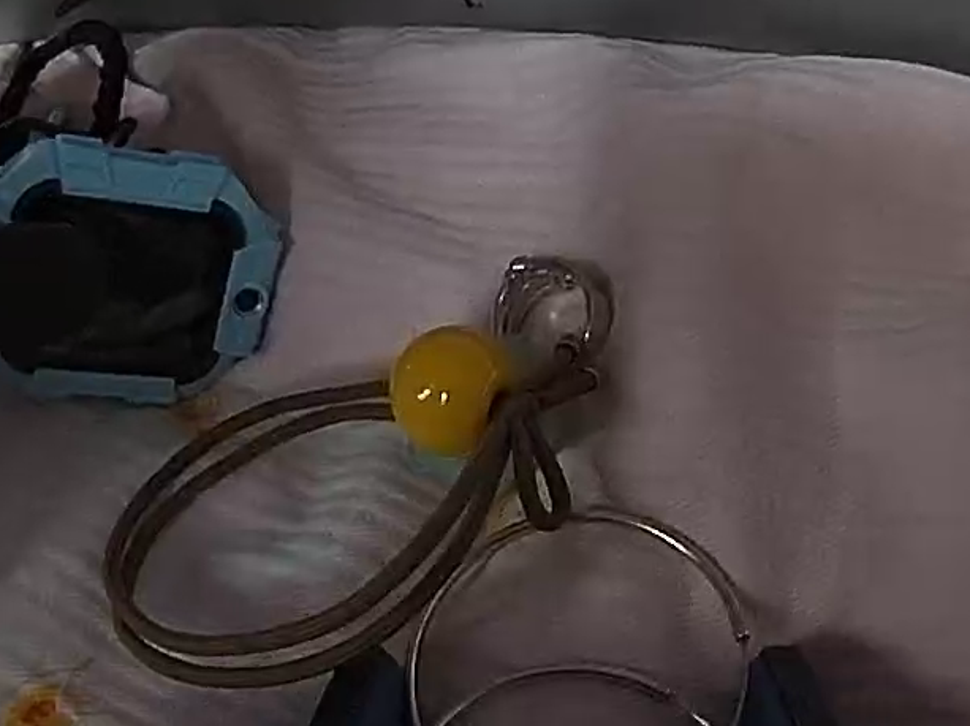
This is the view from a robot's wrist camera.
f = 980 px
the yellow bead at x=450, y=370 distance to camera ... 13 centimetres.
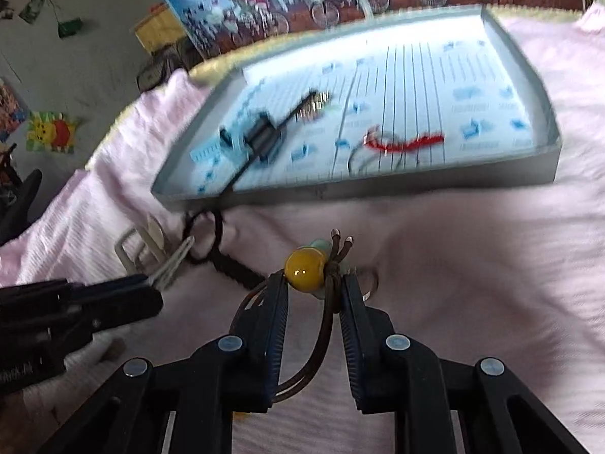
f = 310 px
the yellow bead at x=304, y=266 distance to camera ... 11 centimetres.
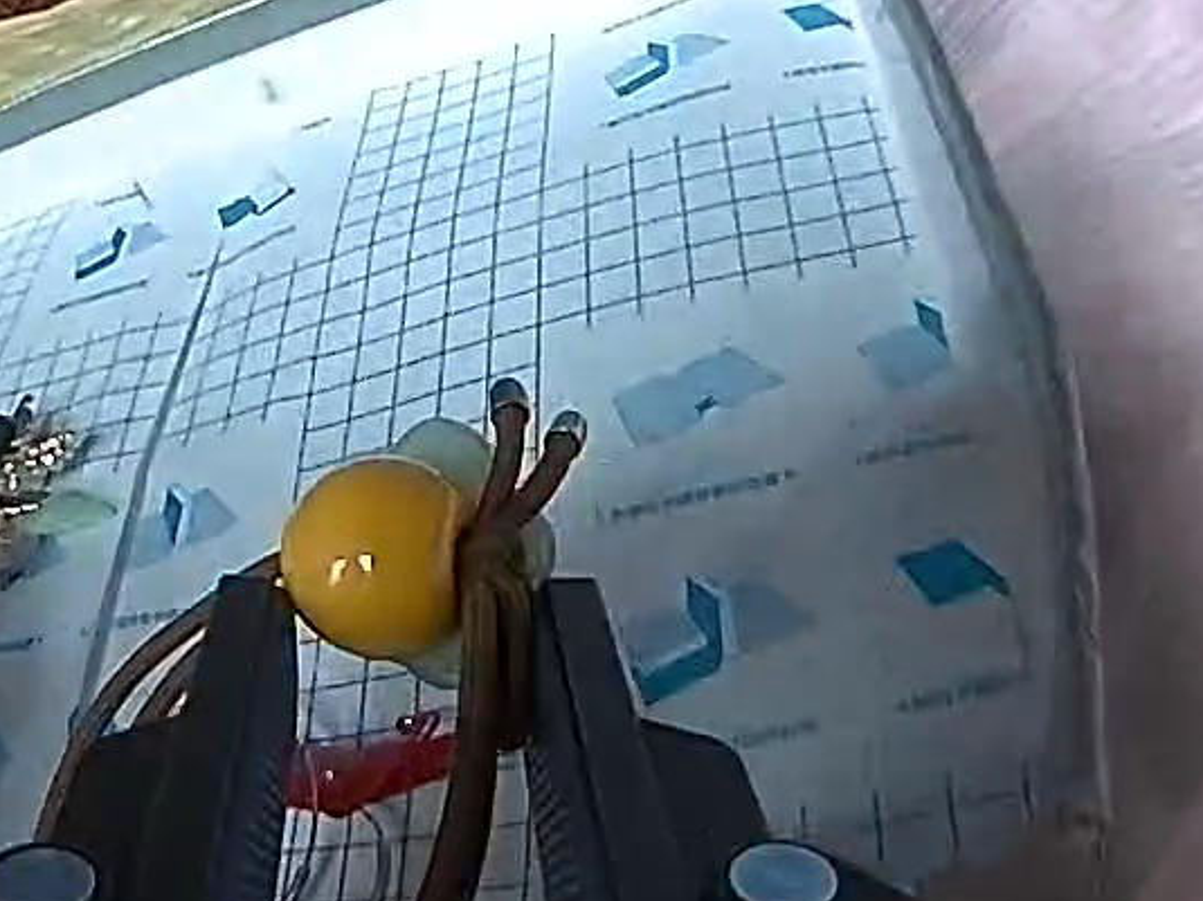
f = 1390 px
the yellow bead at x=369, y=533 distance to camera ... 12 centimetres.
